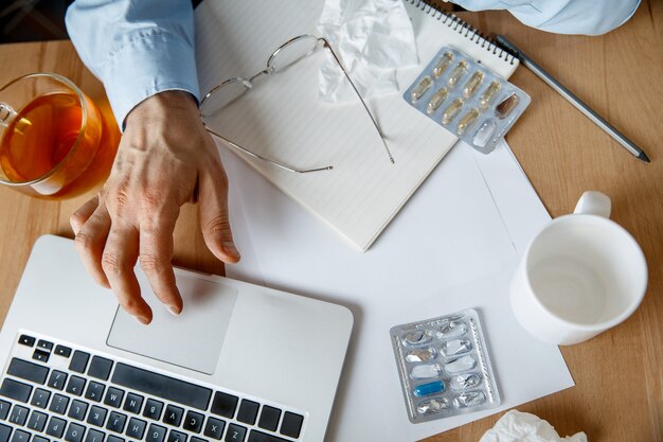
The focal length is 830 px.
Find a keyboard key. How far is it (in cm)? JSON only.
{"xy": [162, 386], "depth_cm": 69.3}
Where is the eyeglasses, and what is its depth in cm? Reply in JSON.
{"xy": [274, 66], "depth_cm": 77.4}
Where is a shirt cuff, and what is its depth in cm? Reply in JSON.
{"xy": [148, 71], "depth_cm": 74.9}
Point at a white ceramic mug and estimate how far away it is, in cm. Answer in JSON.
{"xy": [578, 276], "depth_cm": 66.9}
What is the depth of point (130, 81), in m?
0.747
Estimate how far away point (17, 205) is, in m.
0.766
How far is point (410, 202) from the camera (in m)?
0.728
